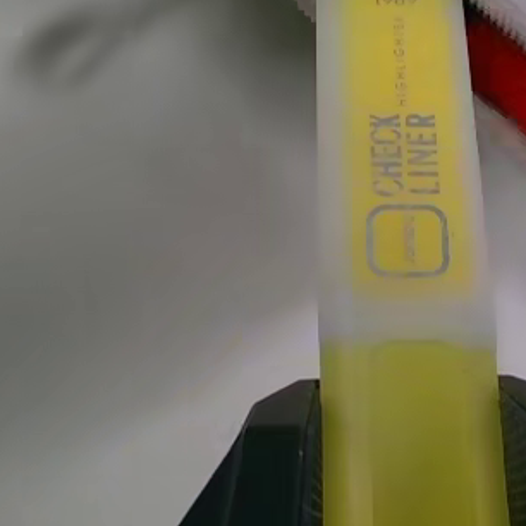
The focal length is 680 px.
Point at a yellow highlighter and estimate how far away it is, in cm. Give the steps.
Position in the image: (404, 184)
Endpoints: (321, 271), (484, 269)
Apparent span = √((484 − 321)² + (271 − 269)²) = 163 px
True span ≈ 2.3 cm
Depth = focal length × true span ÷ apparent span = 680 × 2.3 ÷ 163 = 9.6 cm
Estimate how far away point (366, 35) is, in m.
0.111
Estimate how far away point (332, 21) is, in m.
0.113
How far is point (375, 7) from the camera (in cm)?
11.3
